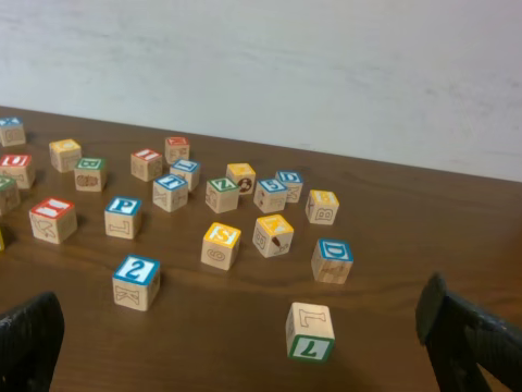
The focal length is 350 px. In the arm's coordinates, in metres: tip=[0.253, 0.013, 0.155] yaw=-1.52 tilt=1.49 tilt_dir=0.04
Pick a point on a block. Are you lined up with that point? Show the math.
Block: at (137, 273)
Where the gripper would land if lowered straight down: below the picture
Error right in the picture: about -0.067 m
Error up in the picture: about 0.150 m
Picture right, in the arm's axes = (cos(yaw), sin(yaw)) = (cos(-1.52), sin(-1.52)) = (0.051, -0.999)
Picture up, in the arm's axes = (-sin(yaw), cos(yaw)) = (0.999, 0.051)
Move = error right * picture right + error up * picture up = -0.067 * (0.051, -0.999) + 0.150 * (0.999, 0.051) = (0.146, 0.075) m
New position = tip + move = (0.253, 0.013) + (0.146, 0.075) = (0.399, 0.088) m
Length of the move = sqrt(0.146^2 + 0.075^2) = 0.164 m
Lined up (within 0.02 m)? 0.164 >= 0.02, so no
